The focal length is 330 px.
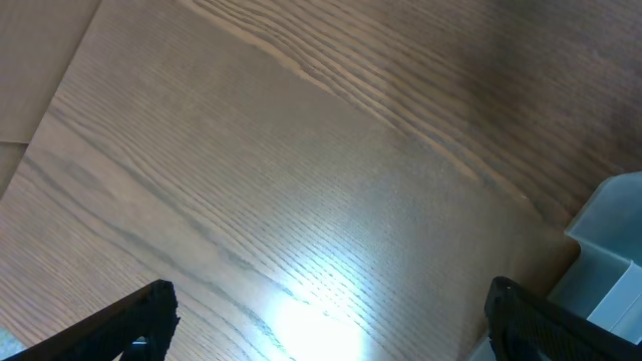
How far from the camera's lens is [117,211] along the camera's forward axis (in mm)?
364

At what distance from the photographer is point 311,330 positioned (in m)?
0.321

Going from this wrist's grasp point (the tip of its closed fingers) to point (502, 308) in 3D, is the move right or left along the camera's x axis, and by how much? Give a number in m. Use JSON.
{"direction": "right", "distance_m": 0.043}

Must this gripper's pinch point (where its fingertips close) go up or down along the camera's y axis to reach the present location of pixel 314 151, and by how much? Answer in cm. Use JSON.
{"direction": "up", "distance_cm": 6.3}

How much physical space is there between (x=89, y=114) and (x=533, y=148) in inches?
18.26

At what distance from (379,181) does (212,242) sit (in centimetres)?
18.5

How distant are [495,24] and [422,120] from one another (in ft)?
0.345

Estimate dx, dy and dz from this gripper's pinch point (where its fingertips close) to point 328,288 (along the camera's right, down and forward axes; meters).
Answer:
(0.006, 0.071, 0.223)

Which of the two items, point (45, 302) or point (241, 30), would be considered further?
point (45, 302)

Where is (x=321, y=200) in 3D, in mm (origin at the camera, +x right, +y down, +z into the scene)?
(-1, 18, 319)

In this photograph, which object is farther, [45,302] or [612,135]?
[45,302]

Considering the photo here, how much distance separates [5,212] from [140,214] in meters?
0.191

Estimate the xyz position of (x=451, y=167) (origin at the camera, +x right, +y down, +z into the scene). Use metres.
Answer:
(0.117, -0.012, 0.296)

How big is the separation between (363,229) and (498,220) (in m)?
0.120

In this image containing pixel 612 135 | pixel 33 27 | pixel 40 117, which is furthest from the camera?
pixel 40 117

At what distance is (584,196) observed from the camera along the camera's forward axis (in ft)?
0.903

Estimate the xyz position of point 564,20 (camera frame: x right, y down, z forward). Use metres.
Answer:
(0.208, -0.139, 0.278)

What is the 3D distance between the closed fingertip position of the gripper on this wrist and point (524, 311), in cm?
5.2

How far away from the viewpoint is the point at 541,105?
28.2 cm

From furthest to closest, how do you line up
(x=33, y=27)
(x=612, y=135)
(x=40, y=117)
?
(x=40, y=117) > (x=33, y=27) > (x=612, y=135)

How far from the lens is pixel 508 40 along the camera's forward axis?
0.287 metres

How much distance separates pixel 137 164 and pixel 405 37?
31.1 centimetres

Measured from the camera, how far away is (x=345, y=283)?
0.315 m

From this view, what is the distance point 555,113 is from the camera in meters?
0.280

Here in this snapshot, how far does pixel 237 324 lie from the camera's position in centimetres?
33.7

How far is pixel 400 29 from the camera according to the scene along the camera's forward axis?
0.304 metres
